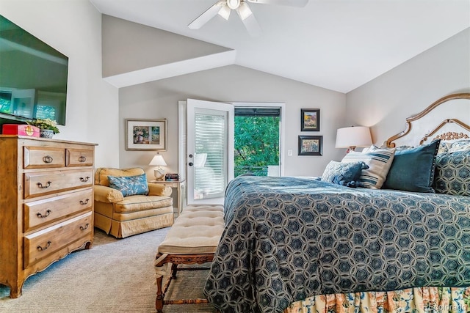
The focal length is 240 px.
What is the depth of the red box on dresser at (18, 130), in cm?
191.0
